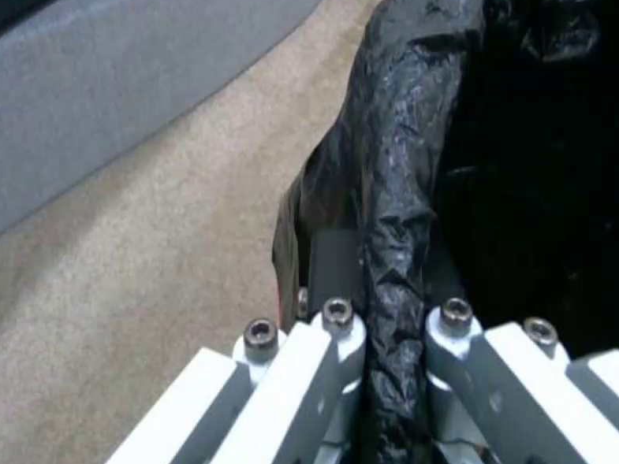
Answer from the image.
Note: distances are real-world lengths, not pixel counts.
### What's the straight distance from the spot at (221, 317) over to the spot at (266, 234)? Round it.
11 centimetres

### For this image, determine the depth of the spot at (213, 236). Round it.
53 centimetres

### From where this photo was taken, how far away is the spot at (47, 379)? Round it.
42 centimetres

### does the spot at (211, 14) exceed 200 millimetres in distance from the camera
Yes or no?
yes

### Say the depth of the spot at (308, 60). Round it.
72 centimetres

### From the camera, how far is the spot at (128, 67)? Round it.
49 centimetres

